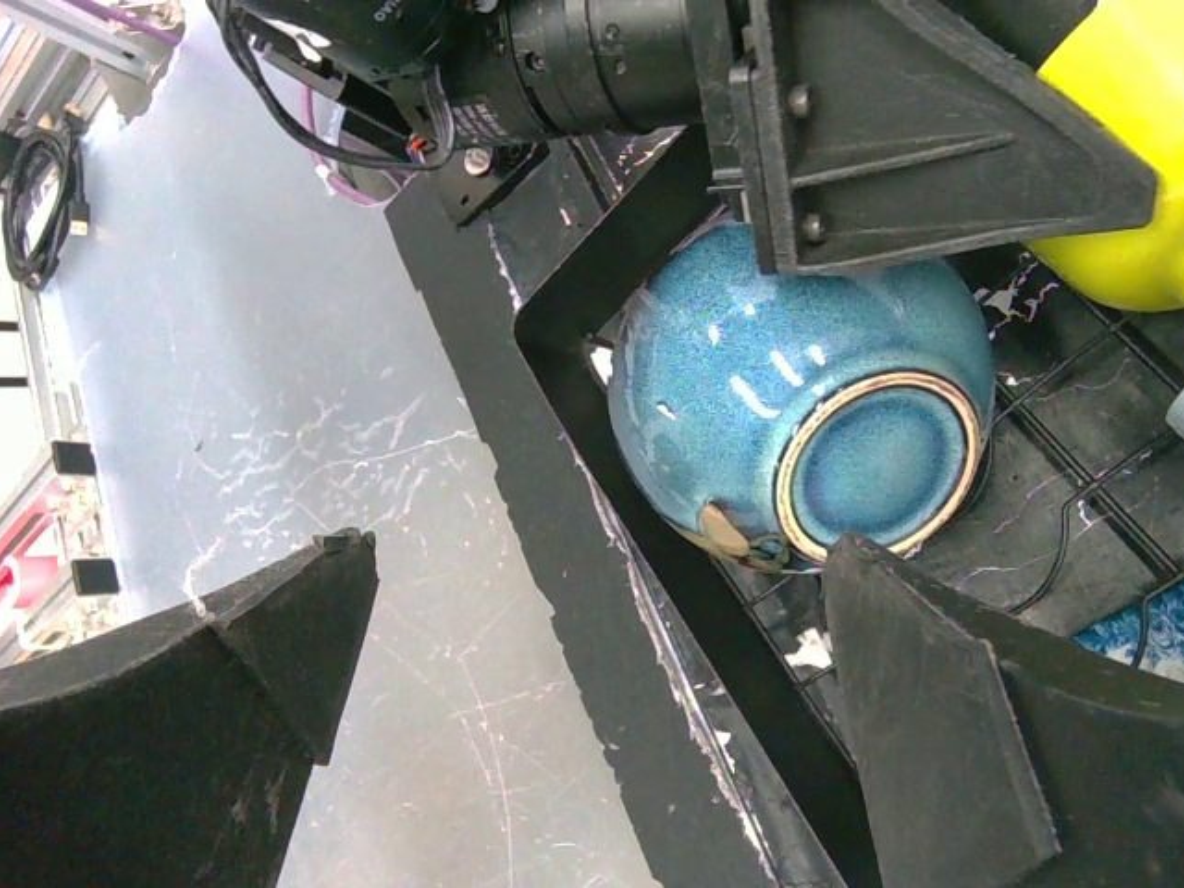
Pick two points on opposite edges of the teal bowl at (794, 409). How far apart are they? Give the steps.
True span ≈ 10.9 cm
Opposite edges: (613, 369), (987, 441)
Apparent span = sqrt((987 - 613)^2 + (441 - 369)^2) = 381 px
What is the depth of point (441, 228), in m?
0.454
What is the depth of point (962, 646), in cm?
8.9
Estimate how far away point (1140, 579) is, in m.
0.262
